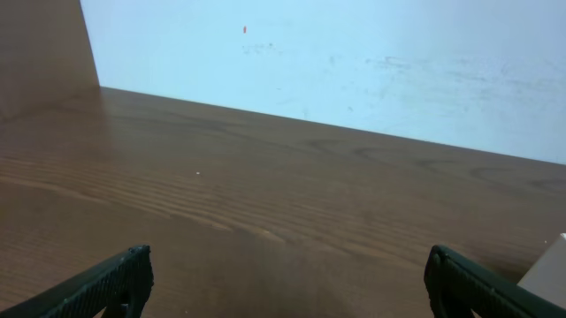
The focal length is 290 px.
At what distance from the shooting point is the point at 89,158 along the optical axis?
16.57 inches

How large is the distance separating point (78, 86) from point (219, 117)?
0.33m

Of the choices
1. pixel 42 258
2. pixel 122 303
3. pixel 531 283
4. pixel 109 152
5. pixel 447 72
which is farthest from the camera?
pixel 447 72

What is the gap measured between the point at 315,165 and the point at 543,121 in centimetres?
44.5

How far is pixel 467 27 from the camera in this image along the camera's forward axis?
47.4 centimetres

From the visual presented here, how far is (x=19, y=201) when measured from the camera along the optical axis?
33.2 centimetres

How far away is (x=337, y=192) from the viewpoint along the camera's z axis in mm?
414

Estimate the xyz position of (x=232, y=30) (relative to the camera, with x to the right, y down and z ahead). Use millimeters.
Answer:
(-103, -249, 551)

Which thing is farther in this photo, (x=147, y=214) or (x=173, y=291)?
(x=147, y=214)

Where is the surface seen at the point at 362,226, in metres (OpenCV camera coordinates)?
(0.096, 0.083, 0.359)

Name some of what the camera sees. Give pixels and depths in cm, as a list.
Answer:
- pale wall [355,61]: 53.5 cm

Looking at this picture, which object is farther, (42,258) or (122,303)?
(42,258)

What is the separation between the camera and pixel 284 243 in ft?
1.06

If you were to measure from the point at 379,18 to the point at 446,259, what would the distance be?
50.4cm

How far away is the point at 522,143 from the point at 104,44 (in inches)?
34.85

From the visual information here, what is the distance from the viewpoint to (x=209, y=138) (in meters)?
0.51

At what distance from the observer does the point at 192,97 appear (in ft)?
2.11

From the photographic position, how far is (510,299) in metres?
0.06
